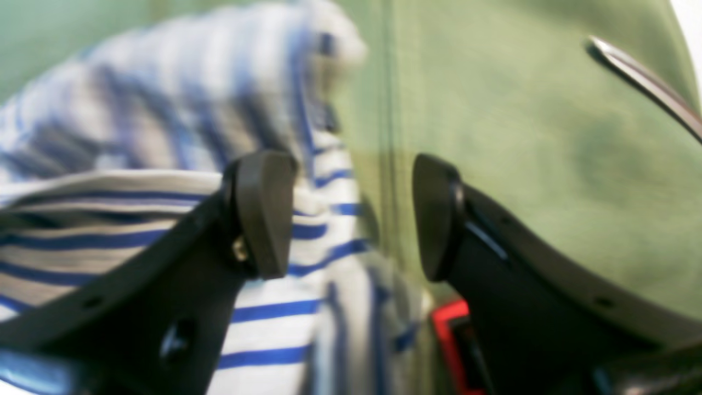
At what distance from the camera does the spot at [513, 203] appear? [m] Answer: It's roughly 0.146 metres from the lens.
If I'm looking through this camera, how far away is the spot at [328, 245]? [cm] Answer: It's 12.6 centimetres away.
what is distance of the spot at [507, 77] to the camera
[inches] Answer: Roughly 6.3 inches.
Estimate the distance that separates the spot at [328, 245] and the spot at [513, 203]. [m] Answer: That's roughly 0.092 metres.
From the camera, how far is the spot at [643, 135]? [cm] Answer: Its depth is about 14.9 centimetres.
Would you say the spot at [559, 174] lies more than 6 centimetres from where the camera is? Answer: yep
